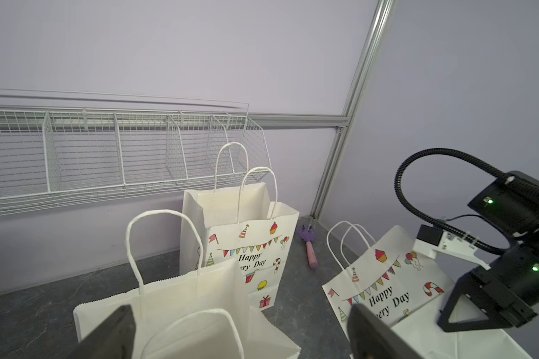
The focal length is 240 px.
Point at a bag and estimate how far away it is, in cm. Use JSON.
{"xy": [246, 226], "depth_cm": 44.8}
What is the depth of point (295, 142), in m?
0.818
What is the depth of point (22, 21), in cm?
39.2
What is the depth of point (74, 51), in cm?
43.9
